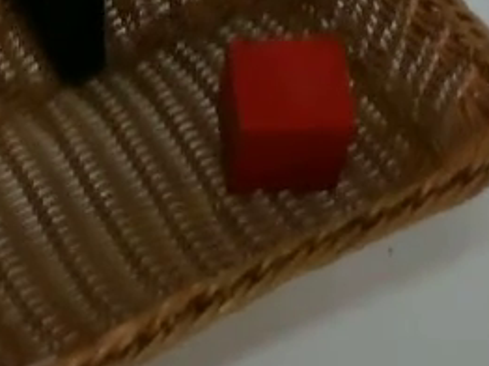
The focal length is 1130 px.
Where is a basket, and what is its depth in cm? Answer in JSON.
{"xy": [30, 232], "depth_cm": 58.4}
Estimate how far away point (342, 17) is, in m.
0.648
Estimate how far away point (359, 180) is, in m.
0.605
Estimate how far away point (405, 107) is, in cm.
61.5
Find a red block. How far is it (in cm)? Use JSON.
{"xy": [288, 111], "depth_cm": 55.9}
